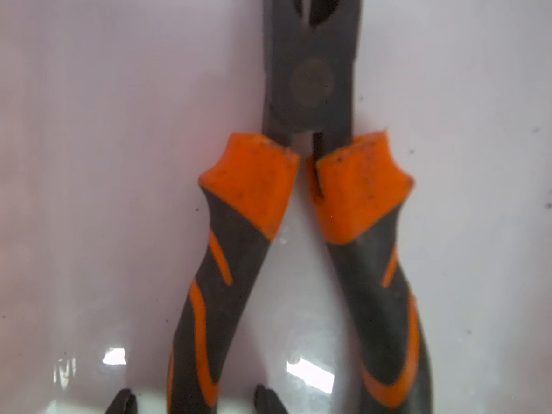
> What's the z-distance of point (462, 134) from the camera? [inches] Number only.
3.4
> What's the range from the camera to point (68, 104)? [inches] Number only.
2.6
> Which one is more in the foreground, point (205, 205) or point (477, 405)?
point (205, 205)
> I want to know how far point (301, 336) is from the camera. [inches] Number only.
3.5
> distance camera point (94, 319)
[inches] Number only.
3.0
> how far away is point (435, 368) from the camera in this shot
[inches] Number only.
3.8
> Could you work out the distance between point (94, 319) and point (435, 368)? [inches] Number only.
3.7
